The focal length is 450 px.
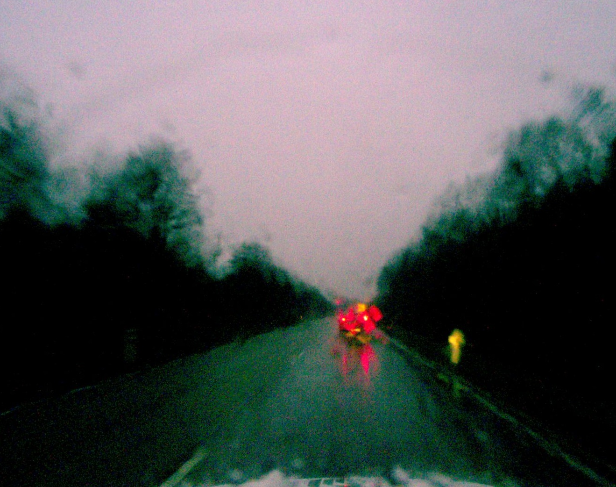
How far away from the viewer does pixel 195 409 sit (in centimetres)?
697

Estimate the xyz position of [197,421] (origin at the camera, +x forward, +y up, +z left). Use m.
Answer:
(6.12, -2.44, 1.53)

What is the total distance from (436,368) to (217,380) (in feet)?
17.5

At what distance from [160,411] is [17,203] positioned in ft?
43.0

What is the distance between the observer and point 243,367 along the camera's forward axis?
12.0 metres

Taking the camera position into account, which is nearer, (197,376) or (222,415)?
(222,415)

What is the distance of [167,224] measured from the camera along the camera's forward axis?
3607 centimetres

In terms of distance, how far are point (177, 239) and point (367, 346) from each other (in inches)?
645

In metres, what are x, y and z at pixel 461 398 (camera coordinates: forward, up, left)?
(12.03, -4.31, -4.32)

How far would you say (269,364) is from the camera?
12646 mm

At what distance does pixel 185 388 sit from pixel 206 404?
1.71 meters

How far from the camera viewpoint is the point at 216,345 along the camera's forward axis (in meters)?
19.4

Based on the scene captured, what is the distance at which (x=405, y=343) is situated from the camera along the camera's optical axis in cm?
1914

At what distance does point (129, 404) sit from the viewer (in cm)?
763

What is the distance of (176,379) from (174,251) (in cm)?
1885

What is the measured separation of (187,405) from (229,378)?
10.4 ft

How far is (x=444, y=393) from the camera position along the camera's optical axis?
12188 mm

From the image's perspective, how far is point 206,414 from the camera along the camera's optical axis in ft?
21.4

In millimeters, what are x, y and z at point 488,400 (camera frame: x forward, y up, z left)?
(7082, -2564, -3005)
